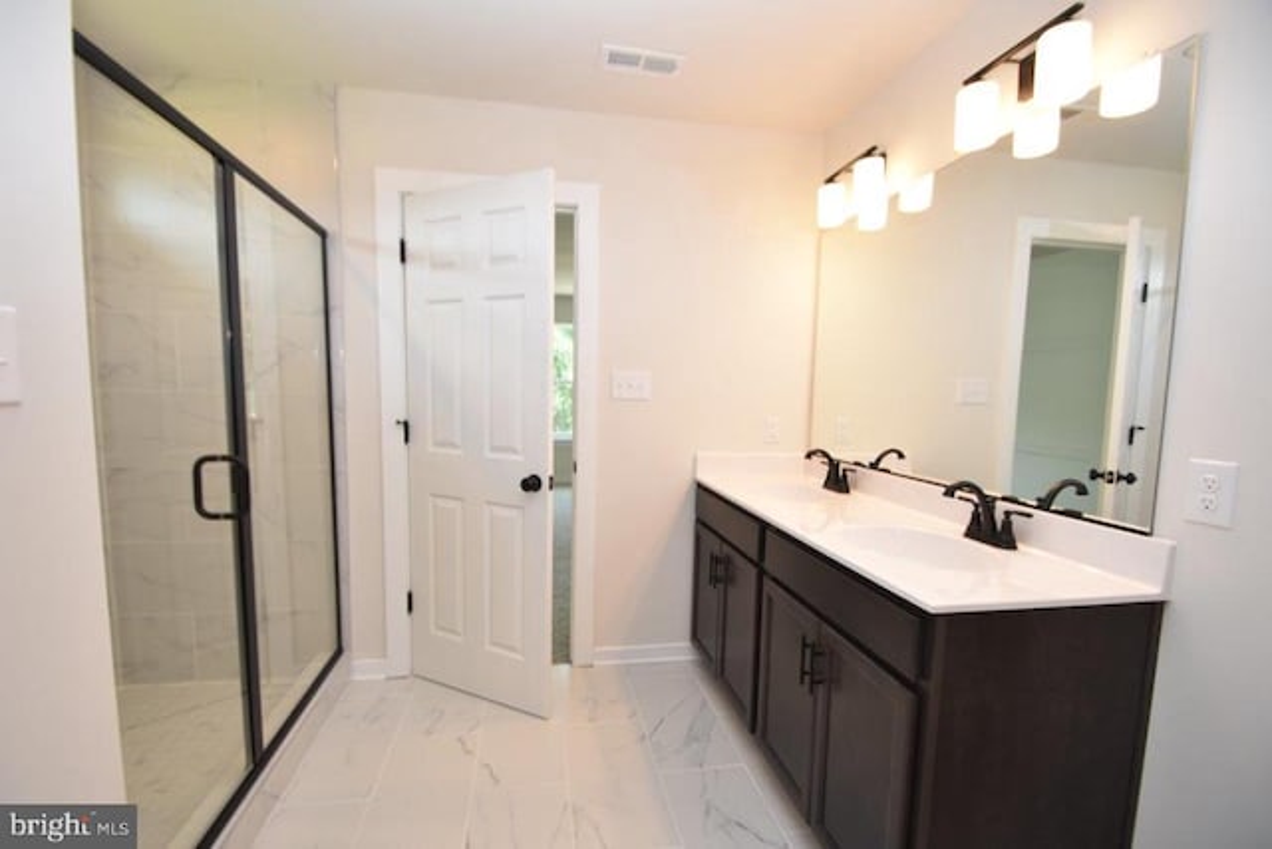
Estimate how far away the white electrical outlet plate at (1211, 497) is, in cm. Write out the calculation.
Edges: (1212, 459), (1212, 526)
Real span ≈ 13.4 cm
Span in pixels = 526 - 459 = 67 px
Focal length ≈ 530 px
Depth = focal length * real span / span in pixels = 530 * 13.4 / 67 = 106.0 cm
